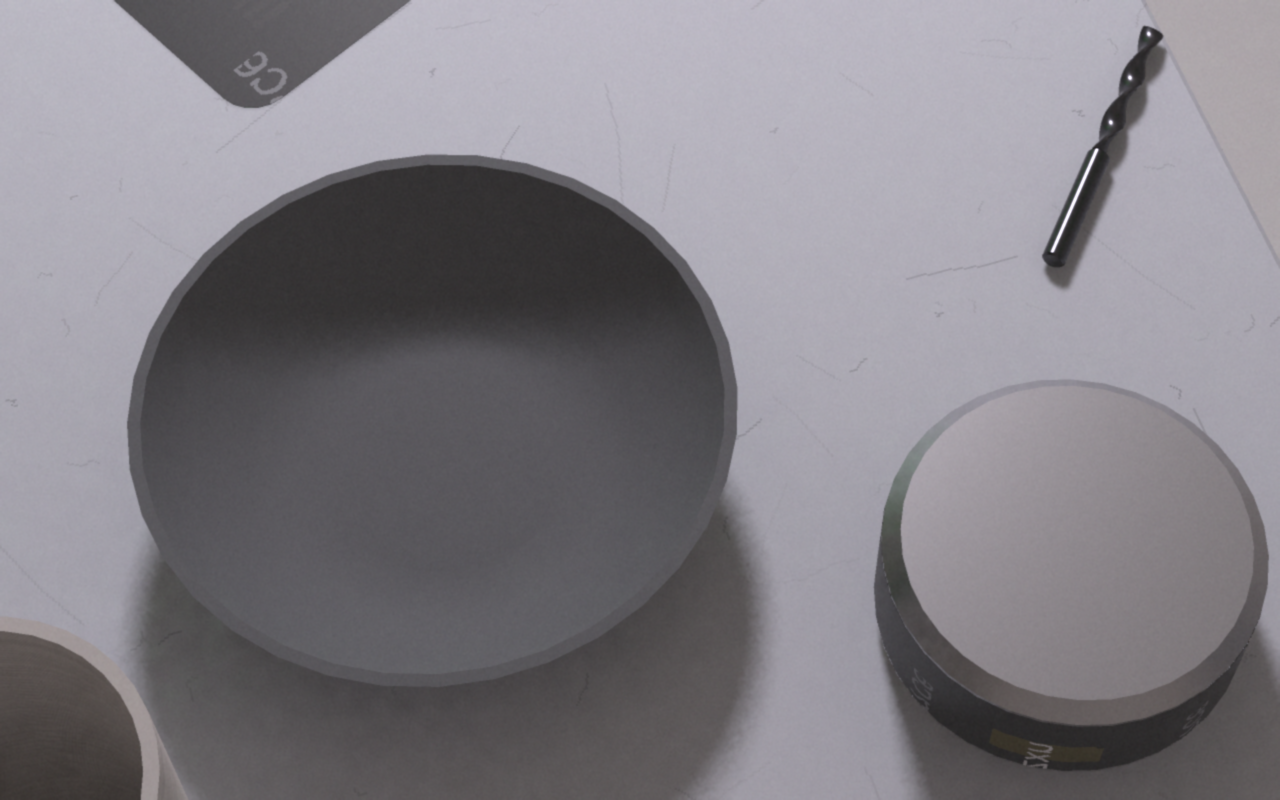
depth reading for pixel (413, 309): 643mm.
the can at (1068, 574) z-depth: 573mm.
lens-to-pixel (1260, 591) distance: 573mm.
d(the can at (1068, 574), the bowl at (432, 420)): 157mm.
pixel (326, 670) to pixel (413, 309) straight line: 110mm.
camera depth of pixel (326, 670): 568mm.
